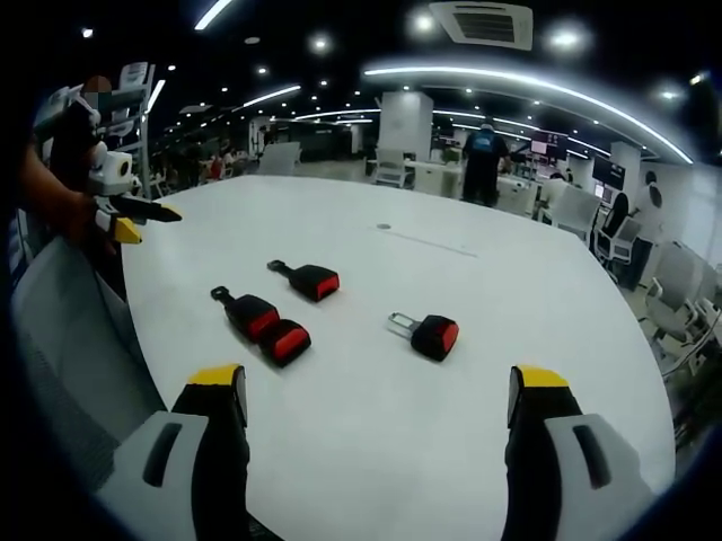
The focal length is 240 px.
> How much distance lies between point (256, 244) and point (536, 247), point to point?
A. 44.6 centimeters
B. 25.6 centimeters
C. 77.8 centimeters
C
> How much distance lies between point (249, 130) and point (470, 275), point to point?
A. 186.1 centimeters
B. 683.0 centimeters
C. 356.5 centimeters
B
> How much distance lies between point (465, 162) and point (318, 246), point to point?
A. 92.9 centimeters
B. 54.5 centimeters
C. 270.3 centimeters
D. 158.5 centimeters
C
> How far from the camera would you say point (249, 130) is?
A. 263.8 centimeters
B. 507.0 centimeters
B
